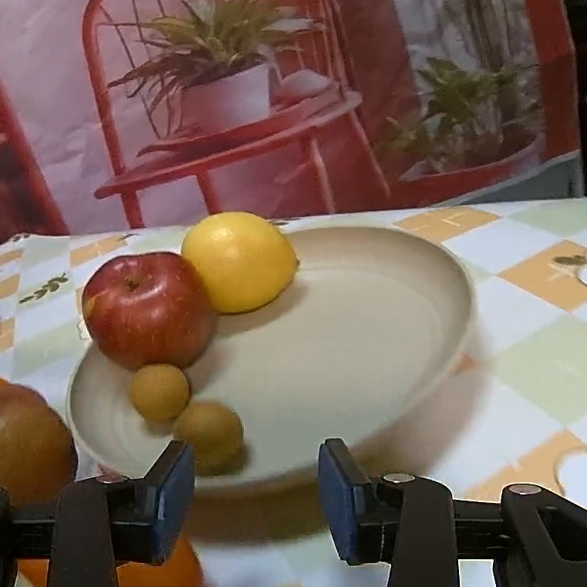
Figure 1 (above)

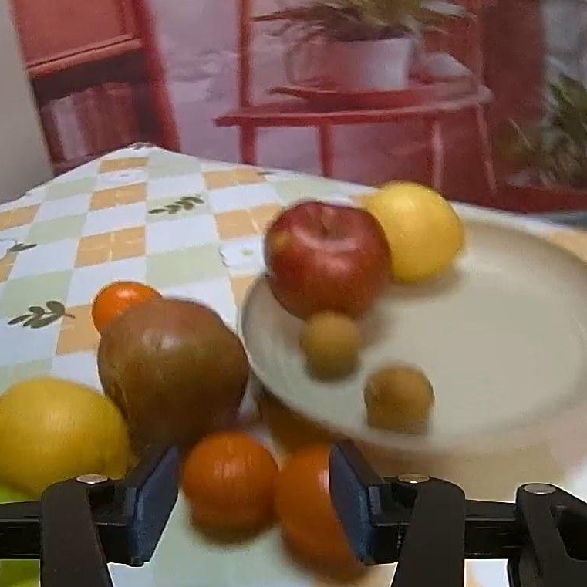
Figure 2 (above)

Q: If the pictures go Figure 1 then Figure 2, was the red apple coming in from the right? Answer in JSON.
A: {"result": "no"}
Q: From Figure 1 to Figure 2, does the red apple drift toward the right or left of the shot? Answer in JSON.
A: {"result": "right"}
